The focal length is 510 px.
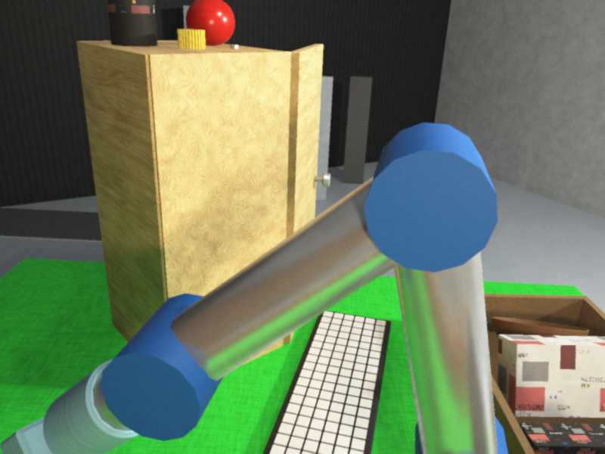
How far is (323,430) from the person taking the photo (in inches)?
26.15

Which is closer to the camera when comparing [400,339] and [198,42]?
[198,42]

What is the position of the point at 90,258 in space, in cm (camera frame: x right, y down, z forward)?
(-57.8, 8.6, 138.5)

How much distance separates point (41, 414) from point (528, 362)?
665 mm

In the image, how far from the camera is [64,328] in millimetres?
877

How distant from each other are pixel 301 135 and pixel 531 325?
1.471ft

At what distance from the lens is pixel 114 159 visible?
0.699 meters

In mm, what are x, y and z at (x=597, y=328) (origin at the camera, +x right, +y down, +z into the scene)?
(491, 168, 844)

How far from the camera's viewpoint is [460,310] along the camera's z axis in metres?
0.315

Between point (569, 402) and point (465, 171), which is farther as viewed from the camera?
point (569, 402)

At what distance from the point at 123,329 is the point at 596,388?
0.715 m

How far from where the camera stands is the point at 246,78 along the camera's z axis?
0.640 meters

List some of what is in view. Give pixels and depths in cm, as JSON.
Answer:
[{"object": "gear", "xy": [191, 38], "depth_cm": 64.9}, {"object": "keyboard", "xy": [334, 389], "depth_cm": 73.9}]

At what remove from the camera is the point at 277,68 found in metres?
0.666

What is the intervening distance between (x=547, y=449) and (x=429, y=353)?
0.396 metres

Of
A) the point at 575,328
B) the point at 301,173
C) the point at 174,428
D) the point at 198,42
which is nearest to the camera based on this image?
the point at 174,428

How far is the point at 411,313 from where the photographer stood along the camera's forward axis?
329 millimetres

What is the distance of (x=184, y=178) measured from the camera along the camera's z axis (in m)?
0.629
